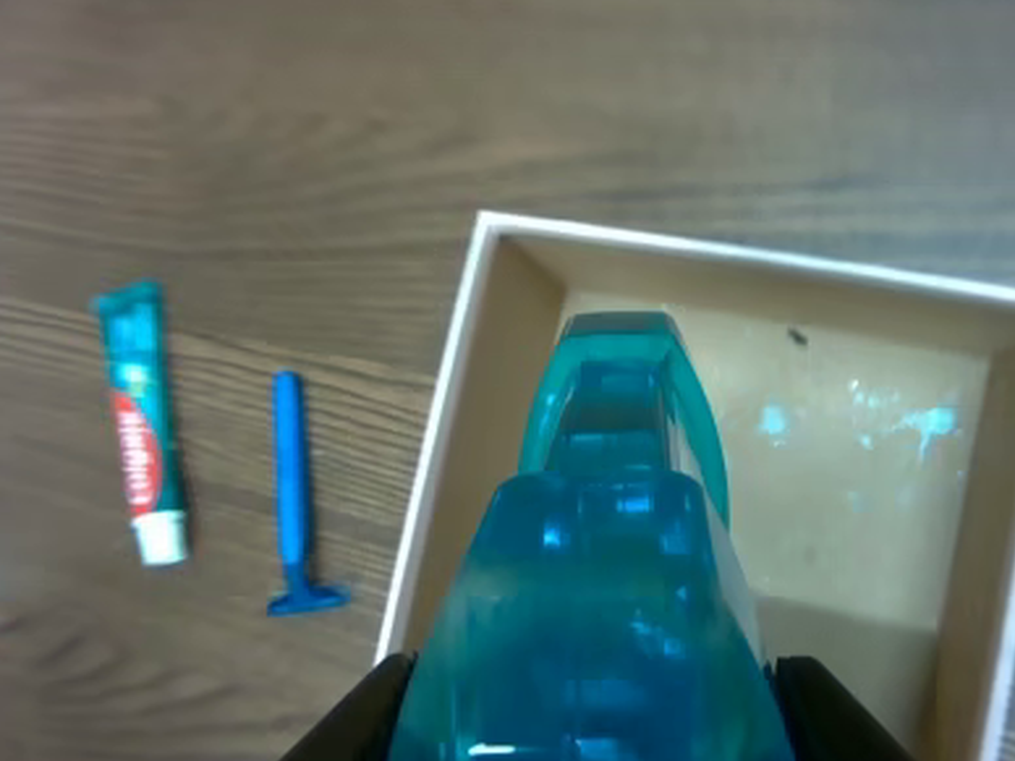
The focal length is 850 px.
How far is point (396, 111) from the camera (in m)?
0.42
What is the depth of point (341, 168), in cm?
42.3
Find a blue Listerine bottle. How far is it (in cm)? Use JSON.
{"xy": [592, 751], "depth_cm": 7.0}
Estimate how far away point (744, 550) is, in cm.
35.1
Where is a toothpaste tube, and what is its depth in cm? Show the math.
Pixel: (134, 333)
Edge pixels: (126, 288), (156, 563)
Span in pixels = √((156 - 126)² + (563 - 288)²) = 277 px
True span ≈ 14.4 cm
Depth = focal length · true span / span in pixels = 850 · 14.4 / 277 = 44.2 cm
